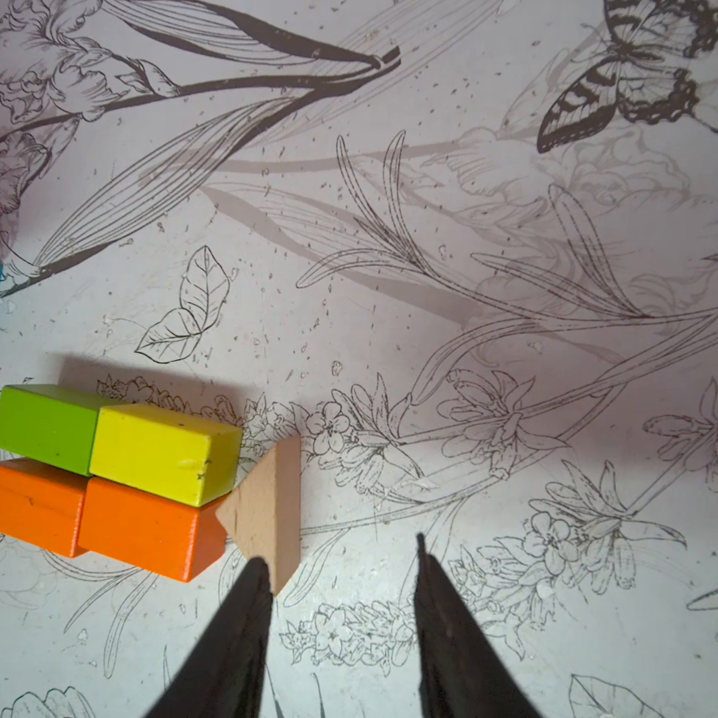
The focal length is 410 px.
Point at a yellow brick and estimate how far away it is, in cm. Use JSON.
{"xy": [164, 451], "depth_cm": 17.9}
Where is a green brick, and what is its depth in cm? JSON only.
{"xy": [47, 416], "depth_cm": 19.6}
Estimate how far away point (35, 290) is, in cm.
24.3
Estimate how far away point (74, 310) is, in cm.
23.4
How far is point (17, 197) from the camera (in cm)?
25.2
